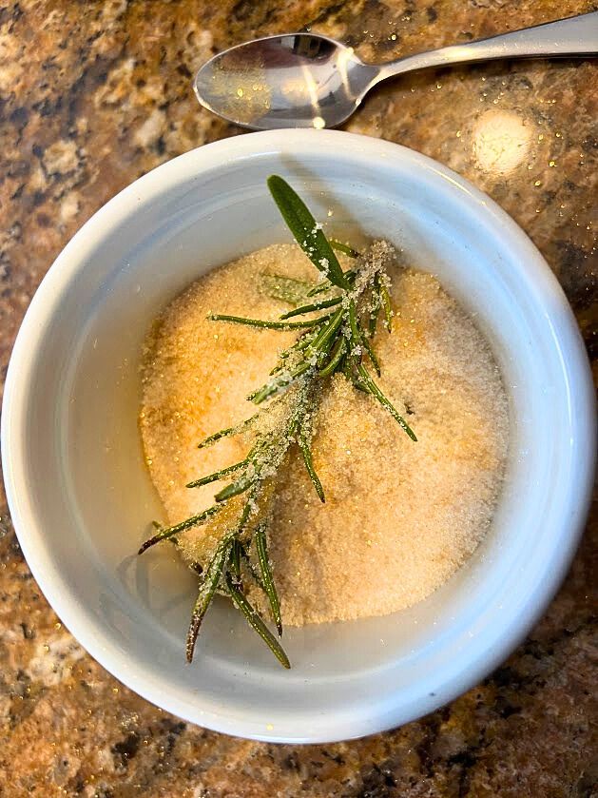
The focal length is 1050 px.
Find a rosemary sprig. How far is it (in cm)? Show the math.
Position in the image: (287, 411)
Opposite edges: (188, 658), (340, 243)
Apparent size = √((340 − 188)² + (658 − 243)²) = 442 px
Physical size ≈ 8.9 cm
Depth = focal length × physical size ÷ apparent size = 1050 × 8.9 ÷ 442 = 21.1 cm
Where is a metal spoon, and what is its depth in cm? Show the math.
Position in the image: (345, 80)
Opposite edges: (197, 94), (596, 34)
Apparent size = √((596 − 197)² + (94 − 34)²) = 403 px
Physical size ≈ 8.9 cm
Depth = focal length × physical size ÷ apparent size = 1050 × 8.9 ÷ 403 = 23.2 cm
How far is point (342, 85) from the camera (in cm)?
23.1
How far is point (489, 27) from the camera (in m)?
0.231
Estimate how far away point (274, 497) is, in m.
0.220
